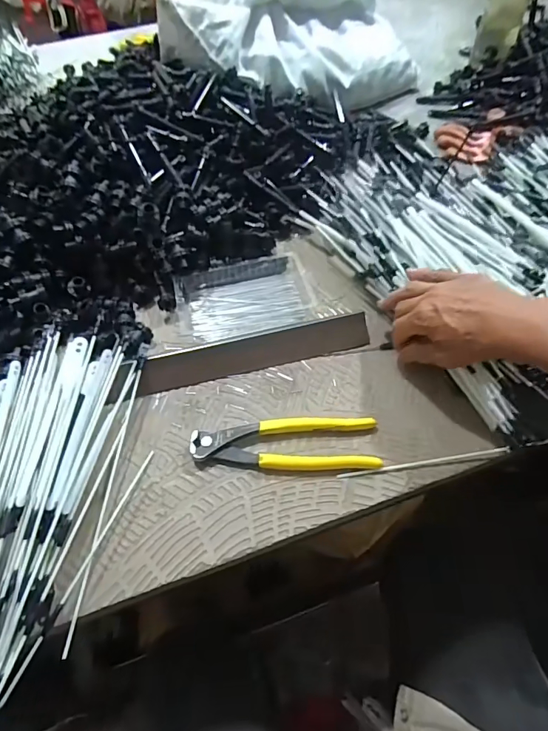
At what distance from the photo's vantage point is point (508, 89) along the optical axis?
773mm

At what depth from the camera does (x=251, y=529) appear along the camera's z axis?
368mm

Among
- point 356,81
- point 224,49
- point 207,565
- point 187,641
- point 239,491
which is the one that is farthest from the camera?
point 187,641

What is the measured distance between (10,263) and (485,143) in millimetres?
710

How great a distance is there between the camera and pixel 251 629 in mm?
937

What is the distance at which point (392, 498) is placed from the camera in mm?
379

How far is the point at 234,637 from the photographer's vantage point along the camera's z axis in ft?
3.013

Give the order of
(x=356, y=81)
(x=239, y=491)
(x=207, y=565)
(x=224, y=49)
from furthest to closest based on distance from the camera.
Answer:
(x=356, y=81) > (x=224, y=49) > (x=239, y=491) > (x=207, y=565)

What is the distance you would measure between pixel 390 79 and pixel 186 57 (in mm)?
365

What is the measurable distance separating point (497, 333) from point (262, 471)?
22.6 centimetres

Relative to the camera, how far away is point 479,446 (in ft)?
1.323

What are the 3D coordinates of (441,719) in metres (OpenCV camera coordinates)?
(0.176, 0.373, 0.460)

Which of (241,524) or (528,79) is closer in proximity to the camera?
(241,524)

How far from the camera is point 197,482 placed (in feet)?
1.299

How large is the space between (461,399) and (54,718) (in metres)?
0.997

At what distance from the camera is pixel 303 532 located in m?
0.368

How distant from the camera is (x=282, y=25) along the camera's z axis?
2.343ft

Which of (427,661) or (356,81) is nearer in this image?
(427,661)

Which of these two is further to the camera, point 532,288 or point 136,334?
point 136,334

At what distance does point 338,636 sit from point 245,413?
842 mm

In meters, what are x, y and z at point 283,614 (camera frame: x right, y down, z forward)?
(0.021, 0.557, 0.978)

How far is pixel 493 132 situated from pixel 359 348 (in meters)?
0.500

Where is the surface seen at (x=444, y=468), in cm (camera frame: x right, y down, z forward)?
(15.1, 9.2, 39.2)
